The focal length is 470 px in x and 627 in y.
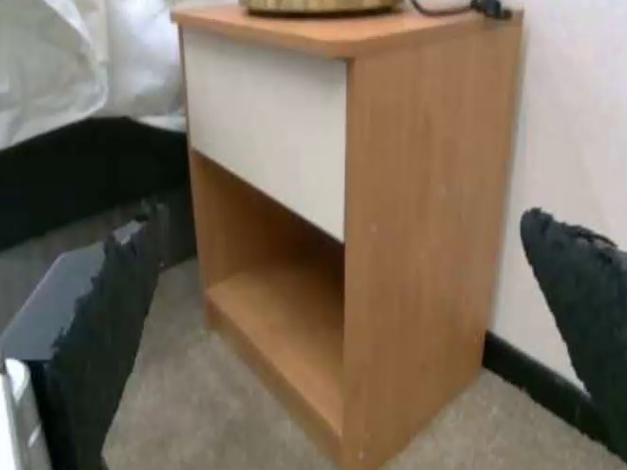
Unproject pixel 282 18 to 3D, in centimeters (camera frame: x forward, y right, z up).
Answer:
(57.8, -4.0, 20.4)

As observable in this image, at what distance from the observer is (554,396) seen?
0.704 m

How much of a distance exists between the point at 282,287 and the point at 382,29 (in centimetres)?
46.0

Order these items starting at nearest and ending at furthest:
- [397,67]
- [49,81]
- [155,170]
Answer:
[397,67]
[49,81]
[155,170]

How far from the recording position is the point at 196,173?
0.781 meters

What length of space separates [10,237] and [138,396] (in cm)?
27.2

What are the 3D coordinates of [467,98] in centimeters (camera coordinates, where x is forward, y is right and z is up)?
(57.4, 19.0, 12.7)

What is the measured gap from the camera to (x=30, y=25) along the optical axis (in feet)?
1.904

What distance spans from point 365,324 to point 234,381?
12.23 inches

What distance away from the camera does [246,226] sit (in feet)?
2.853

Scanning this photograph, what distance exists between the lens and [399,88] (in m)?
0.493

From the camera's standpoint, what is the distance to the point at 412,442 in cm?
67.4

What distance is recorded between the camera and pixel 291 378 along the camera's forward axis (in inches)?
26.76

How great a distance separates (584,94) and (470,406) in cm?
37.4

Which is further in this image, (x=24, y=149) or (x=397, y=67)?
(x=24, y=149)

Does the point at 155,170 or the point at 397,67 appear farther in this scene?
the point at 155,170

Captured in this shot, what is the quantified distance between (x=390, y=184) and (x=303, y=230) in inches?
17.84

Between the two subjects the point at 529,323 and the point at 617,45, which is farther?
the point at 529,323

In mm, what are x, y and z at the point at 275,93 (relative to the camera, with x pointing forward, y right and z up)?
(539, -45, 124)

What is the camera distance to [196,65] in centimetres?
68.5

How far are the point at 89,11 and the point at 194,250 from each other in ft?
1.755

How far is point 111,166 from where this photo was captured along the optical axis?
0.779 m

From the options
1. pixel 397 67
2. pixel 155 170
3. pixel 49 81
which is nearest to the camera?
pixel 397 67
